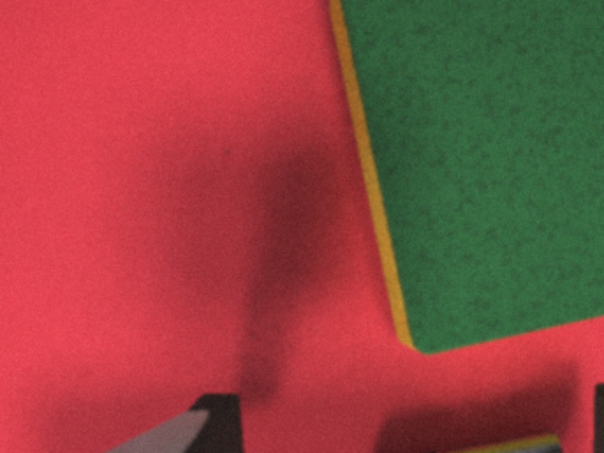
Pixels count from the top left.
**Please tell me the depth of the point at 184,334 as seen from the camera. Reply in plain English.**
The point at 184,334 sits about 14.0 cm away.

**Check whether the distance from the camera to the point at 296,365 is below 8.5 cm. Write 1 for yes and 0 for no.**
0

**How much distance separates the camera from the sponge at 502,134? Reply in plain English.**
Roughly 10.7 cm from the viewpoint.

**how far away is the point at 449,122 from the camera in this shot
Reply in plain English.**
Its depth is about 10.8 cm.

